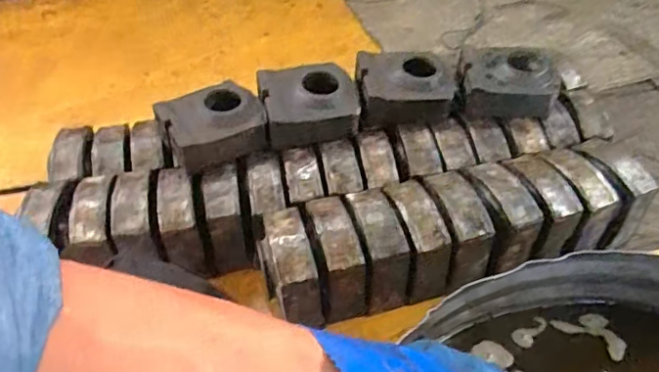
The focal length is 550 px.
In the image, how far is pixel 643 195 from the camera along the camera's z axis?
103.0 cm

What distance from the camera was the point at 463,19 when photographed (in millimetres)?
1840

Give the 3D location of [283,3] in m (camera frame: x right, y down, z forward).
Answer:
(-0.169, -0.665, 2.012)

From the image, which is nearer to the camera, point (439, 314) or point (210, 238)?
point (439, 314)

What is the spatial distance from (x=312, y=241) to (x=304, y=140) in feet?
0.807

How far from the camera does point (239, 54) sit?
1721 mm

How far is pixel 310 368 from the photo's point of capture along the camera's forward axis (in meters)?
0.338

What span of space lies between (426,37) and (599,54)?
20.42 inches

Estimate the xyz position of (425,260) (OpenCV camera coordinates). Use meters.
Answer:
(0.165, 0.128, 0.944)

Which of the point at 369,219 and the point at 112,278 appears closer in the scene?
the point at 112,278

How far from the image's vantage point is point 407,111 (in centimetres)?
113.1

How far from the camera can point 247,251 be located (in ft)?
3.198

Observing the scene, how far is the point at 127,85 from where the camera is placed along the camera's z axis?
152.7 cm

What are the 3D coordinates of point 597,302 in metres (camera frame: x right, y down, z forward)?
(0.308, 0.133, 0.633)

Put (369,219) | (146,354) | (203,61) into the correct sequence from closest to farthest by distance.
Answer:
(146,354) → (369,219) → (203,61)

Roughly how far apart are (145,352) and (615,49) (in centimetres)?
177.0

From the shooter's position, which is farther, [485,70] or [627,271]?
[485,70]

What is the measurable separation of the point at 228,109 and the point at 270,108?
82 millimetres

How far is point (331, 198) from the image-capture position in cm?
100.4

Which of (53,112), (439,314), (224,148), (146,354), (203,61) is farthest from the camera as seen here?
(203,61)

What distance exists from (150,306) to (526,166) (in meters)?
0.871

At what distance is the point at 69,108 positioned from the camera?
150.6 centimetres

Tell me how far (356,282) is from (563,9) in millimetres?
1387
